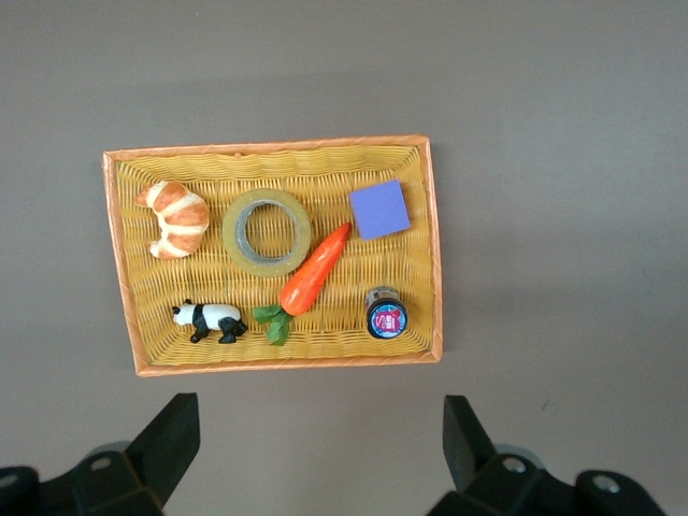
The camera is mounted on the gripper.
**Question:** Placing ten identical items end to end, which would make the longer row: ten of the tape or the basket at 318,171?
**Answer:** the basket

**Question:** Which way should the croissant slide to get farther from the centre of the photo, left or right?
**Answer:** left

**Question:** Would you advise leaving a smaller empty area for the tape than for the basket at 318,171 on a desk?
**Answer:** yes

